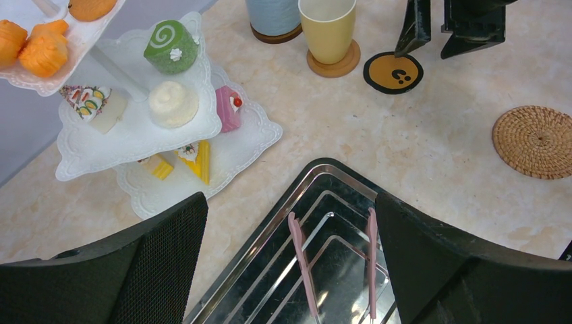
Question: How much approach distance remains between the fingertips and the wooden coaster @ 533,127? Roughly is fine. Spell it out.
Answer: twenty-one centimetres

Question: What's the lateral misalignment of the wooden coaster @ 533,127 relative to the jaws? Roughly is fine. Spell it out.
Answer: thirty-three centimetres to the right

